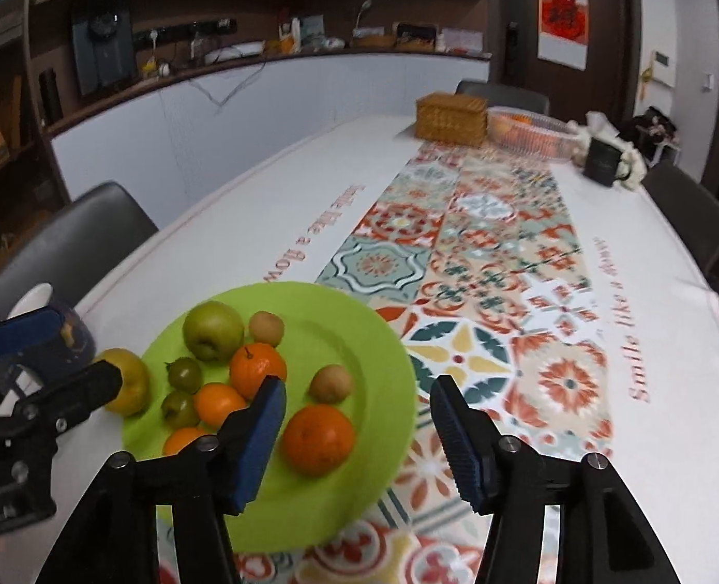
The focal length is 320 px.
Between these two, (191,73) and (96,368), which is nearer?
(96,368)

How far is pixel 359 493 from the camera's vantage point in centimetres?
15.2

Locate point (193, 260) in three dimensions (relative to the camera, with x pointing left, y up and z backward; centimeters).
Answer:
(20.8, 4.0, -36.1)

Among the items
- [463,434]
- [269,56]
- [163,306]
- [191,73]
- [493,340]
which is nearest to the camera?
[463,434]

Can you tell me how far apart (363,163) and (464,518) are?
0.57 m

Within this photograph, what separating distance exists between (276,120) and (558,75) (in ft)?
5.86

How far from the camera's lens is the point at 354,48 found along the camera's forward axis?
1523mm

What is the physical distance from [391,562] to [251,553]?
7.9 cm

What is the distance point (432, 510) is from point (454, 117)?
2.360 feet

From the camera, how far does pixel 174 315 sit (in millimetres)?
289

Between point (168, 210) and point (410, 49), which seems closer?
point (168, 210)

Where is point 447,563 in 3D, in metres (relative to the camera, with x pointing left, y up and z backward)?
(-0.051, -0.157, -0.129)

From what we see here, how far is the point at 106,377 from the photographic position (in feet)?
0.33

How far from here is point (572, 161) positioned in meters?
0.64

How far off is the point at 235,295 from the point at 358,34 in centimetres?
205.3

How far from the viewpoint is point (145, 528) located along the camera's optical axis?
0.155ft

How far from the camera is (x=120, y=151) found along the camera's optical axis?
0.68 m

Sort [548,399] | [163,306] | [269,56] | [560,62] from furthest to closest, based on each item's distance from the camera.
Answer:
1. [560,62]
2. [269,56]
3. [163,306]
4. [548,399]

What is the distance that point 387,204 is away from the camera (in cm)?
43.6

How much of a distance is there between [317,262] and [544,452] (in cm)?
28.0

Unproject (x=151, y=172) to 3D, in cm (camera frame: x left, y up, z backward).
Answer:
(66.1, 38.4, -80.7)

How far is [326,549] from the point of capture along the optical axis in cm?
14.1

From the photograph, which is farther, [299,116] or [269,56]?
[299,116]
